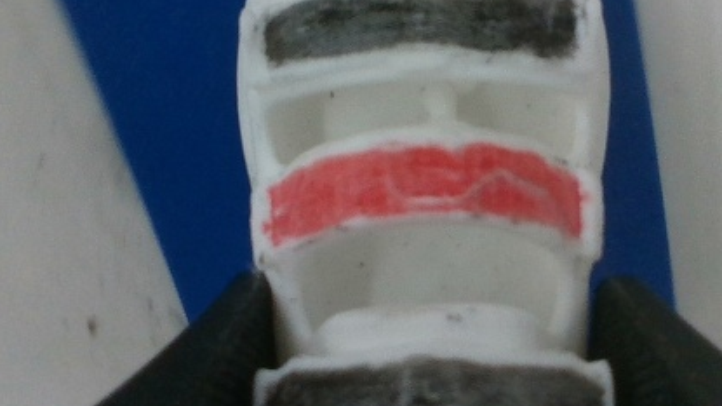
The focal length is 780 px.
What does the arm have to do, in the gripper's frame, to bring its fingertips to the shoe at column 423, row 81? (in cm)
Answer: 0.1 centimeters to the left, 4.5 centimeters up and 0.9 centimeters back in the hand's frame.
